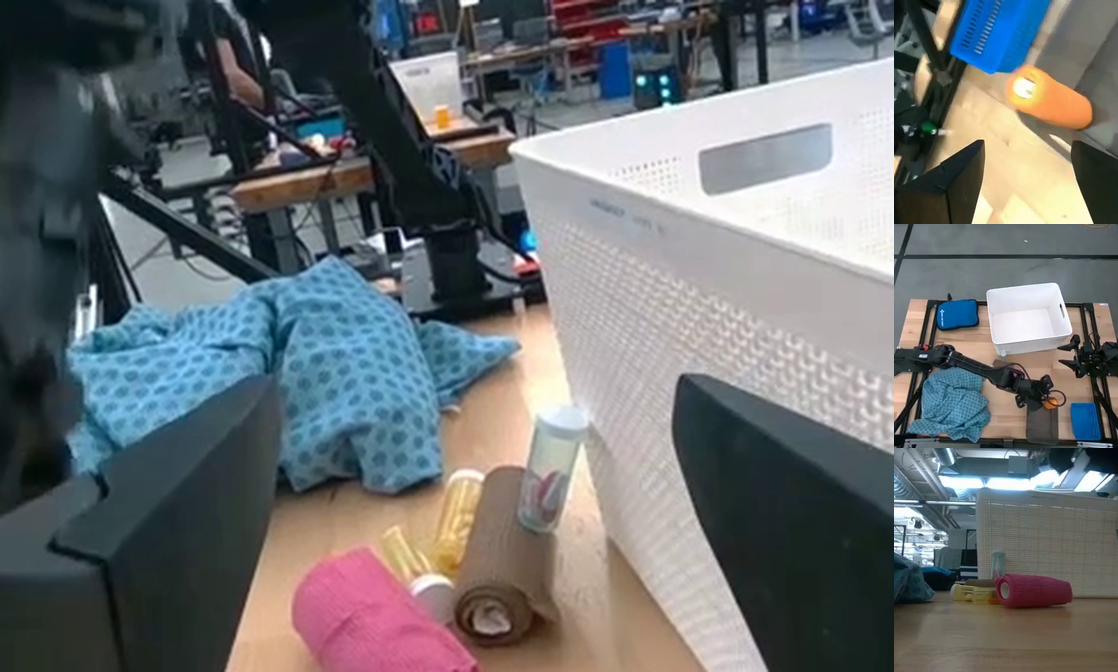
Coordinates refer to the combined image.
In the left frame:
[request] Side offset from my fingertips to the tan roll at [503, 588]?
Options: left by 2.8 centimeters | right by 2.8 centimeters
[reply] right by 2.8 centimeters
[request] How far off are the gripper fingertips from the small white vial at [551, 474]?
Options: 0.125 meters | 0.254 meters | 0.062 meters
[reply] 0.254 meters
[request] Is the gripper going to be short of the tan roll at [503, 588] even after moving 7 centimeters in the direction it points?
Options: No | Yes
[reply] Yes
